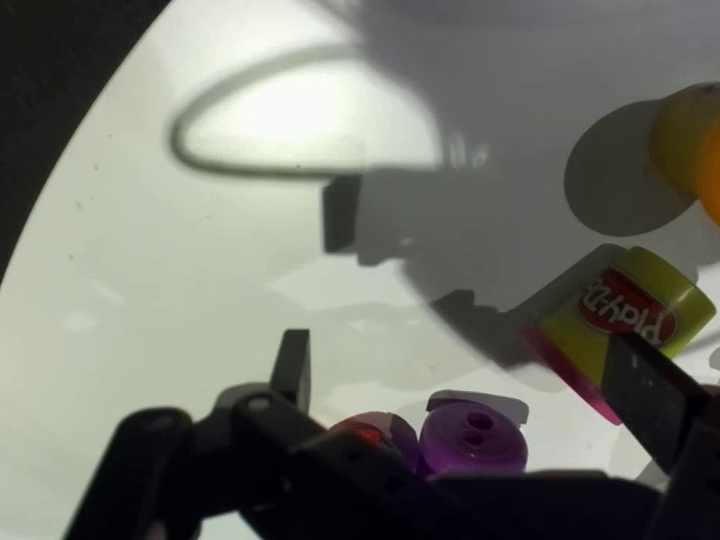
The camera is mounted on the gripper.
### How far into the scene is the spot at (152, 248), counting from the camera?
roughly 23.8 cm

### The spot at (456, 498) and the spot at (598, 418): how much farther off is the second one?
roughly 17.9 cm

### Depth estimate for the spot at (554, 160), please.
roughly 21.4 cm

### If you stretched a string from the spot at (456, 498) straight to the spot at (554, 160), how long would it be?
roughly 16.5 cm

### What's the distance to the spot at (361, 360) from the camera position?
roughly 25.4 cm

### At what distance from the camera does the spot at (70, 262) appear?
roughly 24.2 cm

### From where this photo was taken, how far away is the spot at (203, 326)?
roughly 25.2 cm

